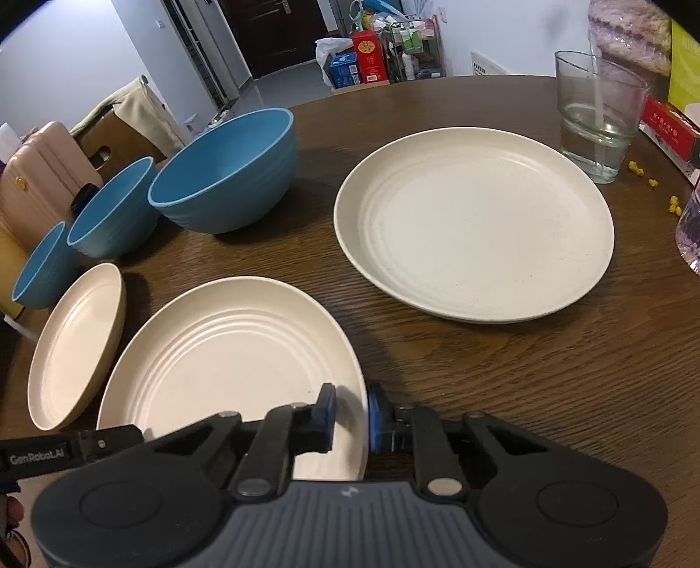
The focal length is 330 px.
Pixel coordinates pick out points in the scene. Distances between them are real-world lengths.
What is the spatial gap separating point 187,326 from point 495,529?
21.1cm

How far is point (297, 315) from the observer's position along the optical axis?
17.7cm

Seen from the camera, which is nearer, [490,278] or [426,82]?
[490,278]

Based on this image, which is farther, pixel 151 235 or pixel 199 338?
pixel 151 235

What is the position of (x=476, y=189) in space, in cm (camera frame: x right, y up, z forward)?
(9.8, 9.8, 23.0)

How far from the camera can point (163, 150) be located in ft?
1.945

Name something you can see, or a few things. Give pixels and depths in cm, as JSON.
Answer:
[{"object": "large plate", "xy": [473, 223], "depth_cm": 21.5}]

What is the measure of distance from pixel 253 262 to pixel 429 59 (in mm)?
1847

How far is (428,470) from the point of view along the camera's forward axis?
0.200ft

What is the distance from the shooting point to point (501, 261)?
192 millimetres

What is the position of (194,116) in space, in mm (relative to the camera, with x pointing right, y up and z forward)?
(-1428, 1794, 2287)

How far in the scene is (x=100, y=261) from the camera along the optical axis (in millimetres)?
360

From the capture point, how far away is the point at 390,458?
0.141 m

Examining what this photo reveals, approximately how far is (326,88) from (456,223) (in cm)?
318.9

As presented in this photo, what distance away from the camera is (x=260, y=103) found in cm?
285.6

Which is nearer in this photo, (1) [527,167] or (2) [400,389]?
(2) [400,389]

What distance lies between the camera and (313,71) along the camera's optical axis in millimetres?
3114

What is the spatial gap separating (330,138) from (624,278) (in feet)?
1.088
